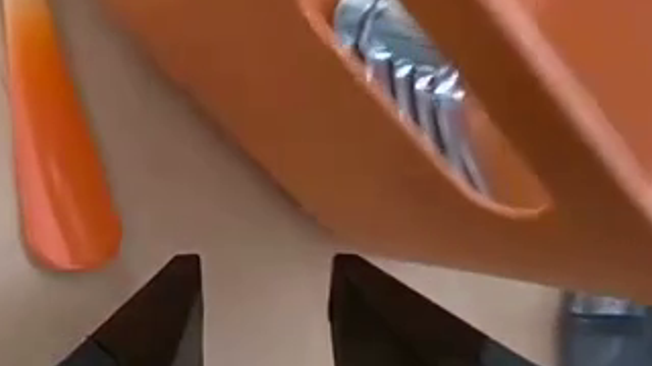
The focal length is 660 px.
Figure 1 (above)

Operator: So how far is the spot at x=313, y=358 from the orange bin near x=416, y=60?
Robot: 7.1 cm.
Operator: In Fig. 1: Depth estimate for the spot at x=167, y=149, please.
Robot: 13.2 cm.
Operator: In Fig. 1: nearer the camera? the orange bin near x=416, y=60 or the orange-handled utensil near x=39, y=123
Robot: The orange-handled utensil.
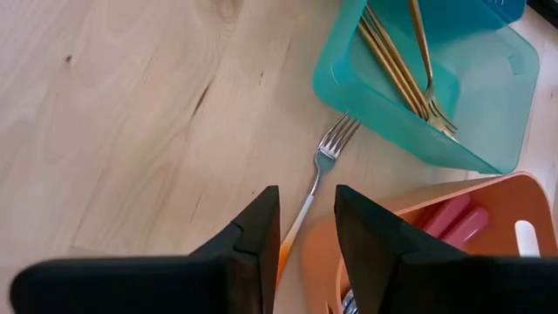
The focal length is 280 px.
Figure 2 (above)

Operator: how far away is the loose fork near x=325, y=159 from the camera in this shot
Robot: 24.7 cm.
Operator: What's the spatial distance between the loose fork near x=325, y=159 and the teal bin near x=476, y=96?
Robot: 19.3 cm.
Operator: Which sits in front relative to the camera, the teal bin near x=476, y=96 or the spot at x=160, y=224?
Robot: The spot at x=160, y=224.
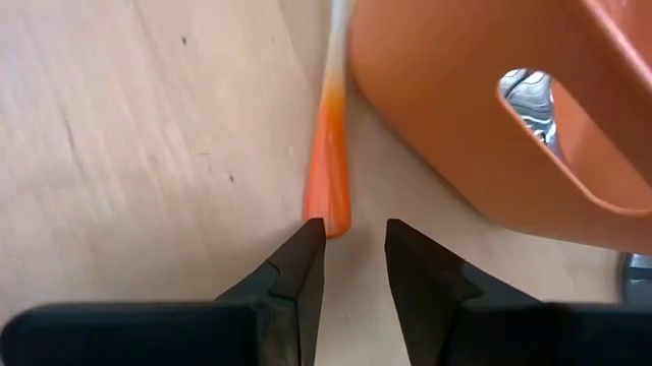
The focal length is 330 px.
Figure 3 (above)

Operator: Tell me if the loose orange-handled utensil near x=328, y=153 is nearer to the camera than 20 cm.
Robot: Yes.
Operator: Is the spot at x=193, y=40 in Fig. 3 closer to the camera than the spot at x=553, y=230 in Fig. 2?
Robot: Yes.
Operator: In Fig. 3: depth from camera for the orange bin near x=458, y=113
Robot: 9.1 cm.
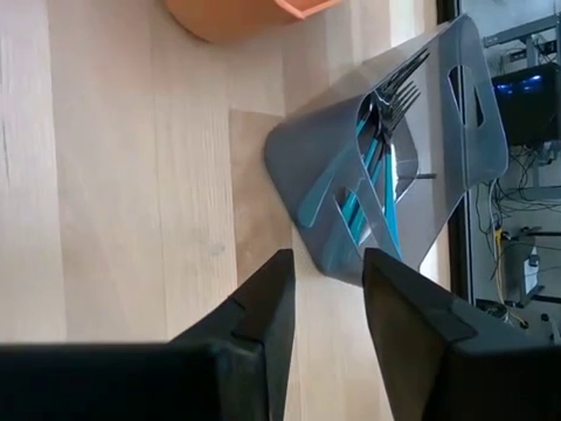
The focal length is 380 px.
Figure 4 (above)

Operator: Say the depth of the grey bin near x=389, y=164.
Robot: 28.9 cm.
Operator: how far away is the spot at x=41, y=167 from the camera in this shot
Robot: 16.8 cm.
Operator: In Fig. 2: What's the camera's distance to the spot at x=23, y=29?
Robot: 17.7 cm.
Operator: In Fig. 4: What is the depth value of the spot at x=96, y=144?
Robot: 18.3 cm.
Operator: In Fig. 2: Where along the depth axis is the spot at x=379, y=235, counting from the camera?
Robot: 6.8 cm.
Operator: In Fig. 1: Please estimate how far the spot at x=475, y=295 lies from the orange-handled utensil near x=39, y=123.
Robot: 12.4 cm.
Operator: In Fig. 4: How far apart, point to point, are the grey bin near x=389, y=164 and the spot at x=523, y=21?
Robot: 378.2 cm.
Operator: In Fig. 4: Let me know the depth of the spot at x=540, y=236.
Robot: 291.8 cm.
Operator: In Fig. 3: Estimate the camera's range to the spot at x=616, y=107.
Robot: 6.2 cm.
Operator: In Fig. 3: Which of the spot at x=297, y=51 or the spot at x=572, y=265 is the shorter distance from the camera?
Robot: The spot at x=297, y=51.
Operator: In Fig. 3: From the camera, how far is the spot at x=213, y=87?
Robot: 10.6 cm.
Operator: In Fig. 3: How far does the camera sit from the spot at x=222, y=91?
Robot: 10.6 cm.
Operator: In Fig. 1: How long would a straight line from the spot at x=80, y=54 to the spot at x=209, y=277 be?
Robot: 5.2 cm.
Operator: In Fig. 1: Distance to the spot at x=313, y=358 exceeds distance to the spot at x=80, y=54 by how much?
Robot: 2.7 cm.
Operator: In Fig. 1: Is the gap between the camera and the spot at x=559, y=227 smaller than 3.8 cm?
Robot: No.
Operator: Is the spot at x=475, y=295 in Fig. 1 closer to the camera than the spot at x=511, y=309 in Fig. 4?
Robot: Yes.
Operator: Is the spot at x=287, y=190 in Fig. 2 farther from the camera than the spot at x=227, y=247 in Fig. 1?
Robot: Yes.
